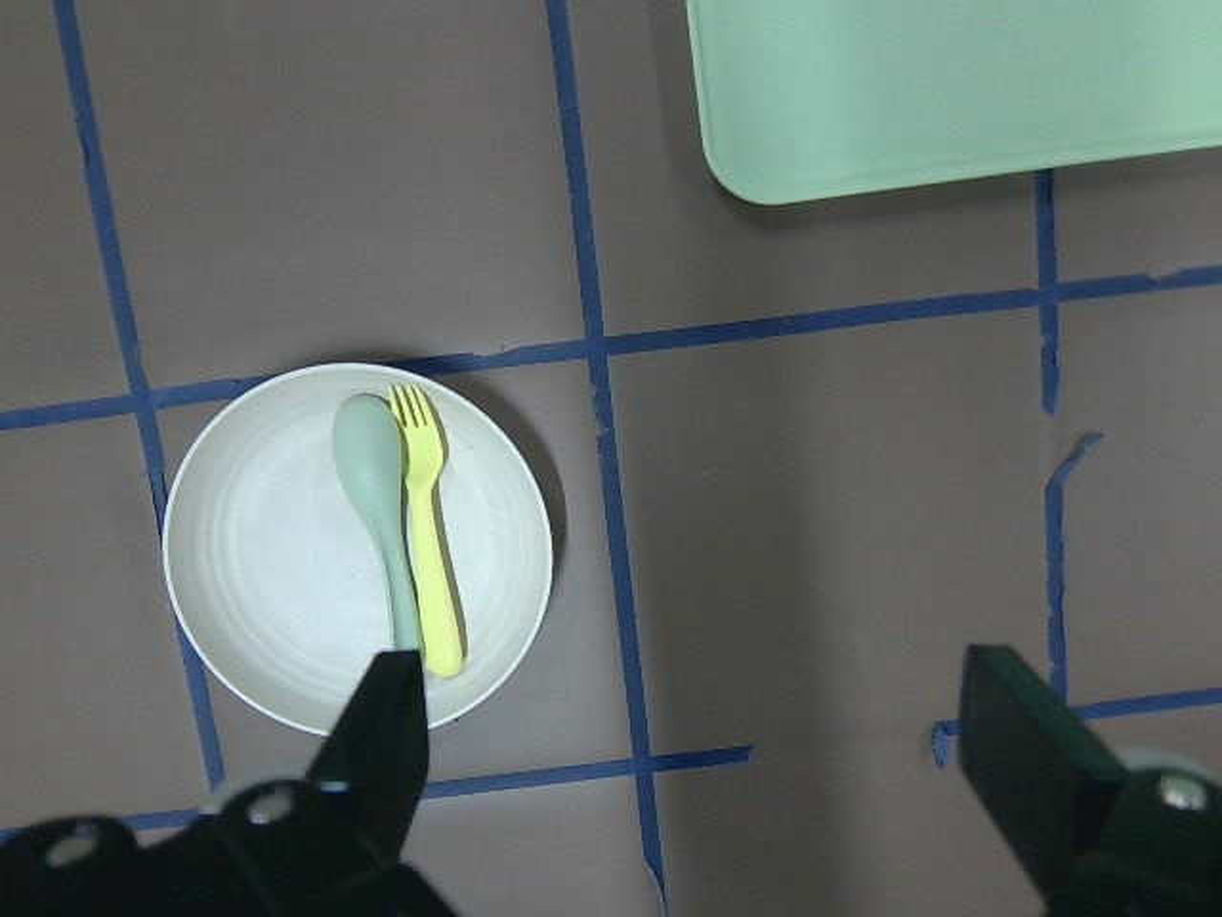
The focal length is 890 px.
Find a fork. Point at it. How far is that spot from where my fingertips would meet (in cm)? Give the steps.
Where the fingertips would meet: pixel (690, 672), depth: about 15.9 cm
Fork: pixel (413, 411), depth: about 45.4 cm
Ahead = object depth - fingertip depth = 45.4 - 15.9 = 29.5 cm
Right of the fingertips: about -12.0 cm
Down from the fingertips: about -6.1 cm
Straight-line distance = sqrt(ahead^2 + right^2 + down^2) = sqrt(29.5^2 + (-12.0)^2 + (-6.1)^2) = 32.4 cm
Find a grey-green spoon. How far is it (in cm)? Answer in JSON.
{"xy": [367, 440], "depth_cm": 45.2}
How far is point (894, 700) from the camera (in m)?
0.504
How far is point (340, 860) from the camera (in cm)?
8.8
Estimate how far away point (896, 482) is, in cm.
48.3
